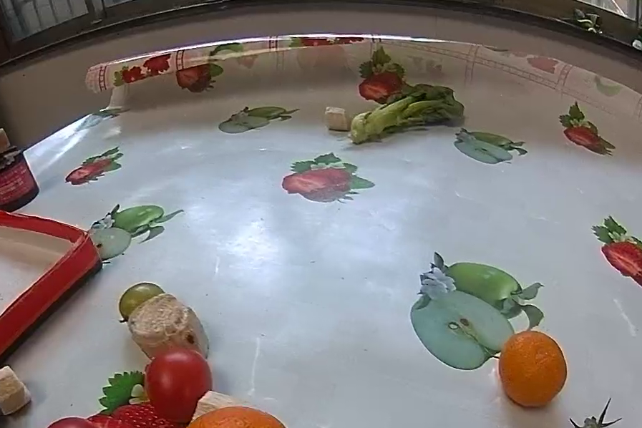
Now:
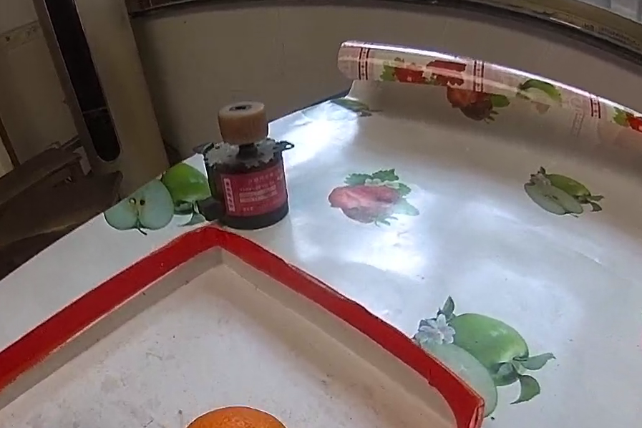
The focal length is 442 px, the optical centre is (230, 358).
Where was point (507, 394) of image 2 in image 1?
[138, 240]
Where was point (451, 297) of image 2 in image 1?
[118, 204]
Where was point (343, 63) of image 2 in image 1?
[89, 82]
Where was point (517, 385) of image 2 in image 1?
[146, 234]
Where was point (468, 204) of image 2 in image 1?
[163, 149]
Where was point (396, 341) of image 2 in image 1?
[52, 227]
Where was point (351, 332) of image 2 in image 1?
[40, 237]
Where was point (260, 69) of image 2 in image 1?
[92, 104]
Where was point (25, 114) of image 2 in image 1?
out of view
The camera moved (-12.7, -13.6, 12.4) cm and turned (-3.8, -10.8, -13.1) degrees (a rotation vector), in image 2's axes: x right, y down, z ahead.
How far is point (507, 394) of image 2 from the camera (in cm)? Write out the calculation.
Same point in image 1: (138, 240)
Lens distortion: too large to triangulate
Depth by eye ≈ 19.5 cm
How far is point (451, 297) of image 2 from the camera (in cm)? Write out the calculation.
Same point in image 1: (118, 204)
Lens distortion: too large to triangulate
Depth by eye ≈ 24.3 cm
